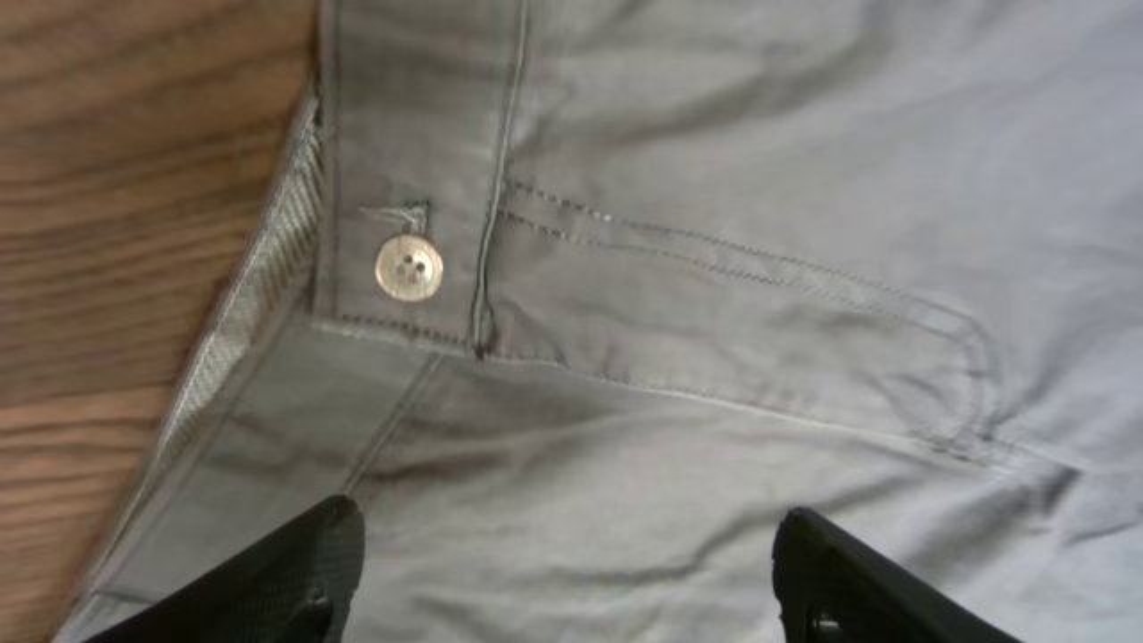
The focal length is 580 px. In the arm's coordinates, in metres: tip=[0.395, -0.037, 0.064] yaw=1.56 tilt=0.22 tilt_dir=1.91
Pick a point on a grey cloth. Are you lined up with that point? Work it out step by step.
Grey cloth: pixel (783, 224)
Where the gripper would land: (516, 348)
Gap right in the image ~ 0.077 m
Gap up in the image ~ 0.032 m
Image right, in the arm's axes = (cos(yaw), sin(yaw)) = (cos(1.56), sin(1.56)) = (0.011, 1.000)
Image up, in the arm's axes = (-sin(yaw), cos(yaw)) = (-1.000, 0.011)
Move = gap right * image right + gap up * image up = 0.077 * (0.011, 1.000) + 0.032 * (-1.000, 0.011) = (-0.031, 0.077) m
New position = tip + move = (0.395, -0.037) + (-0.031, 0.077) = (0.364, 0.040) m
Distance to move = sqrt((-0.031)**2 + 0.077**2) = 0.083 m
Lined up (within 0.02 m)? 0.083 >= 0.02, so no
